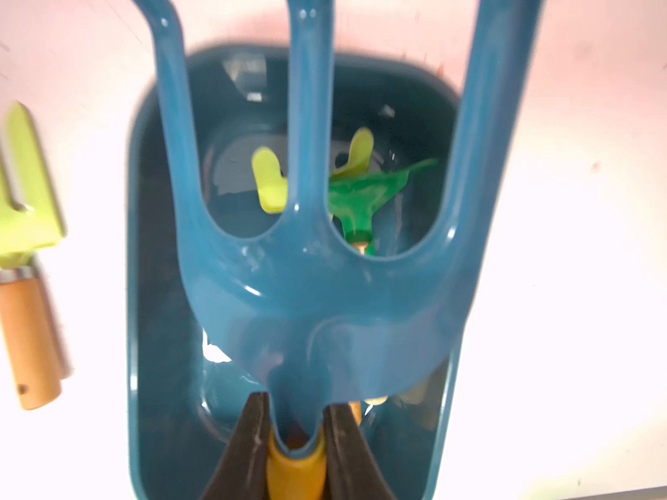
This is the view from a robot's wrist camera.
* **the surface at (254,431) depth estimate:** 0.071 m.
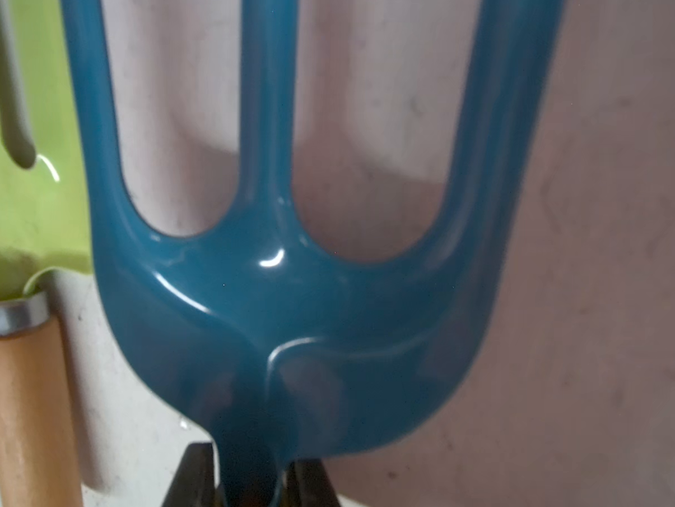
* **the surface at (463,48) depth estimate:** 0.064 m.
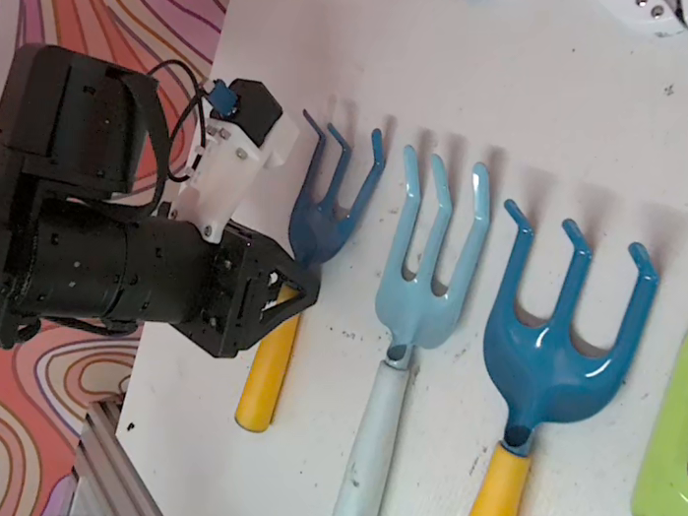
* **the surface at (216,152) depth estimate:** 0.404 m.
